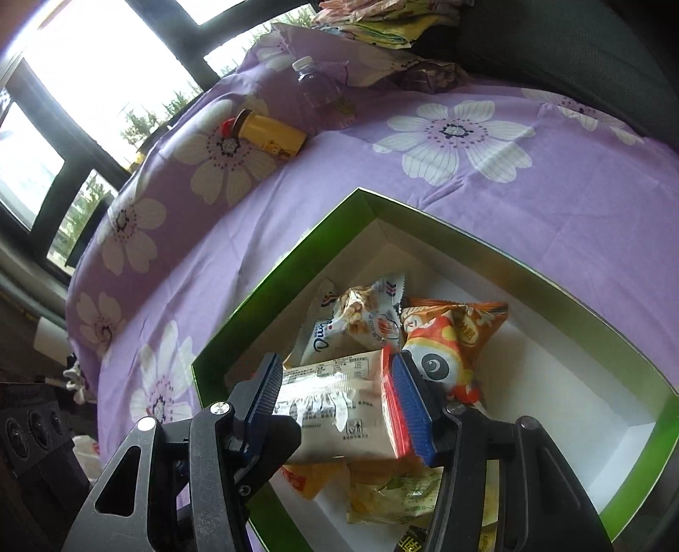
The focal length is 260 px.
Input: Could you estimate how far the surface at column 385, row 205 is from the camera?
A: 2.8 inches
B: 4.4 inches
C: 7.0 inches
Output: C: 7.0 inches
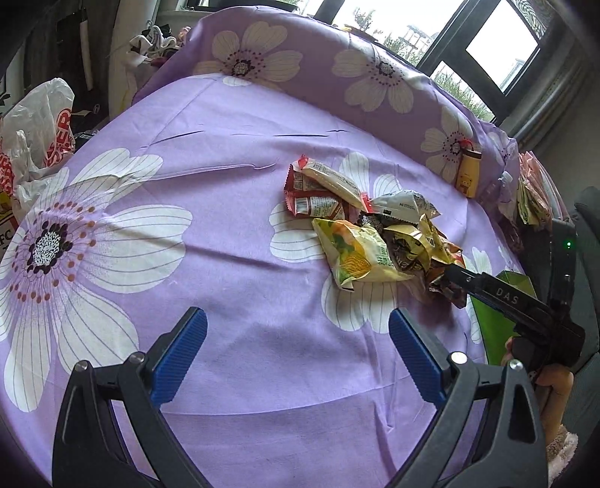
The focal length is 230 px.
Input: Could you estimate how far the surface at column 403, row 381 is from the camera?
A: 6.4 inches
B: 11.2 inches
Output: A: 6.4 inches
